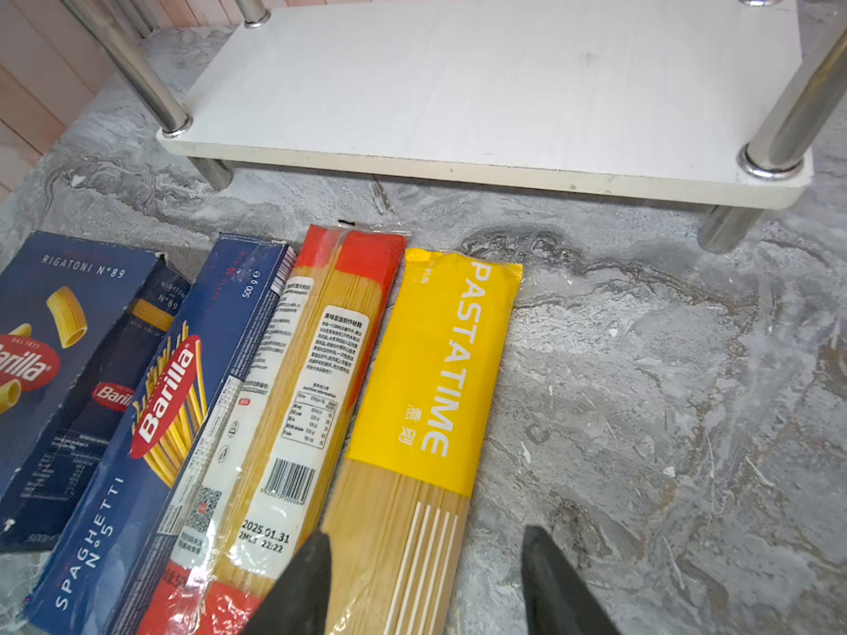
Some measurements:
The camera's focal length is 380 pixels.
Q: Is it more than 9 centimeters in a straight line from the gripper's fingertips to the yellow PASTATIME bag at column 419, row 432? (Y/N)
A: Y.
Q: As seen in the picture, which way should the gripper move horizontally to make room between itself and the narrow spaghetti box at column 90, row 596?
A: Right.
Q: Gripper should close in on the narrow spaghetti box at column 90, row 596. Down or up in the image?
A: Down.
